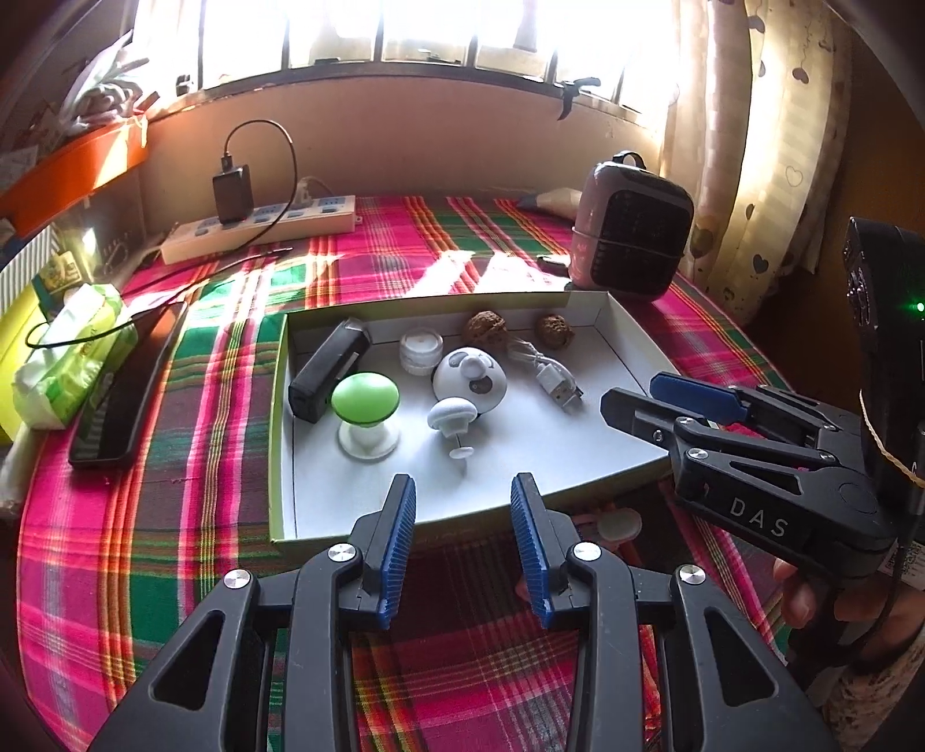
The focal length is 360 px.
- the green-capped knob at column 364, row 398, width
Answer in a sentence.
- To grasp the green-capped knob at column 364, row 398, the gripper must open about 33 mm.
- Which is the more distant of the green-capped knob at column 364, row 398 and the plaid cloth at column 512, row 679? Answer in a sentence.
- In terms of distance to the camera, between the green-capped knob at column 364, row 398 and the plaid cloth at column 512, row 679 the larger belongs to the green-capped knob.
